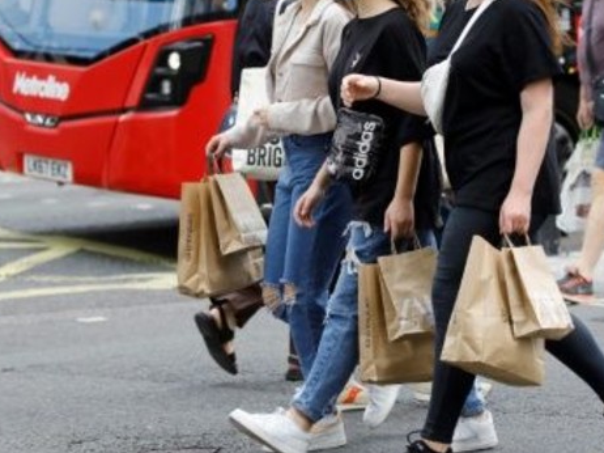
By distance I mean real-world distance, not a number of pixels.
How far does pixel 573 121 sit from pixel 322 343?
1313 centimetres

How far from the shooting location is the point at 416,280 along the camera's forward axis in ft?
45.4

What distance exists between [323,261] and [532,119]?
2291mm

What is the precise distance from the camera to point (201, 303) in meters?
22.7

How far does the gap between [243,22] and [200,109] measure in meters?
7.67

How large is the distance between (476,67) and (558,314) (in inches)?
30.4

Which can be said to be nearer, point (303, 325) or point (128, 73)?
point (303, 325)

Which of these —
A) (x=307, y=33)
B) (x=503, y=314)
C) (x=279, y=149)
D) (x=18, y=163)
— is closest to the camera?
(x=503, y=314)

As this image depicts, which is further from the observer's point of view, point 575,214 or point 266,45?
point 575,214

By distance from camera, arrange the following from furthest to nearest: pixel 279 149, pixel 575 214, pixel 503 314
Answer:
pixel 575 214
pixel 279 149
pixel 503 314

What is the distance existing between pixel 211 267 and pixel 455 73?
146 inches

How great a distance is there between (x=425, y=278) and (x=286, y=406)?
269cm

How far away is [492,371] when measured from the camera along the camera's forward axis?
12.8 meters

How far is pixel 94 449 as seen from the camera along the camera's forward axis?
14982 mm

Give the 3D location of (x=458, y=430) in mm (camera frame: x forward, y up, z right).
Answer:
(14642, -657, 505)

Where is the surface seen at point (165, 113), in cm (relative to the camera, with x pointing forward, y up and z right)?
(2580, 64, -78)

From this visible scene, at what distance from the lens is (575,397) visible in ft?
53.9

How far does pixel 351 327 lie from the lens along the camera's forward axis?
46.6 ft

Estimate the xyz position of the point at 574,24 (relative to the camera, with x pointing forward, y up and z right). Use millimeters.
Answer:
(27024, 1206, 1627)

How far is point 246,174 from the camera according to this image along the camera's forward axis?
60.8ft

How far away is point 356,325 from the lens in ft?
46.6

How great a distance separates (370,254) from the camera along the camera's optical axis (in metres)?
14.2

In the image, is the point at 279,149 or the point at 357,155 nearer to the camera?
the point at 357,155
